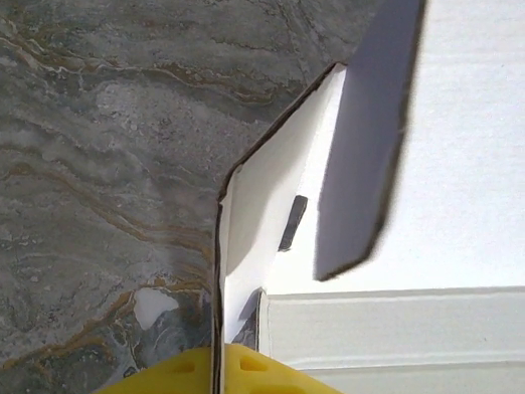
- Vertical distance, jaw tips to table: 0.092 m
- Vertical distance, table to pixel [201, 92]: 0.000 m
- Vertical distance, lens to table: 0.183 m
